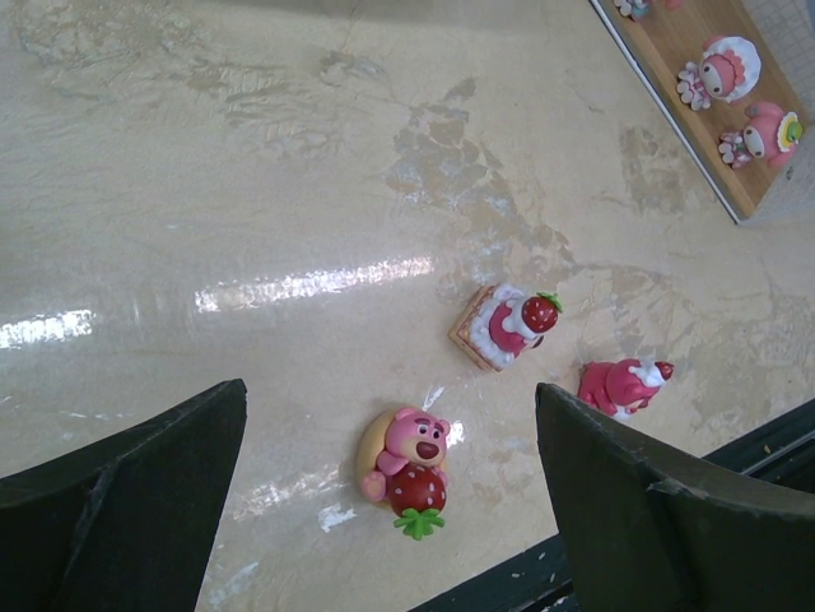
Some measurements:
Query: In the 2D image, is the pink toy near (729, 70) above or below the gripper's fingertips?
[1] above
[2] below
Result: 1
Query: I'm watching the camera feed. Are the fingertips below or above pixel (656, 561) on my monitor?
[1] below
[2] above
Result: 2
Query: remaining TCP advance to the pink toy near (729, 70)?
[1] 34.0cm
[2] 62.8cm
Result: 1
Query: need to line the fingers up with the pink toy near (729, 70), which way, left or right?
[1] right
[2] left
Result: 1
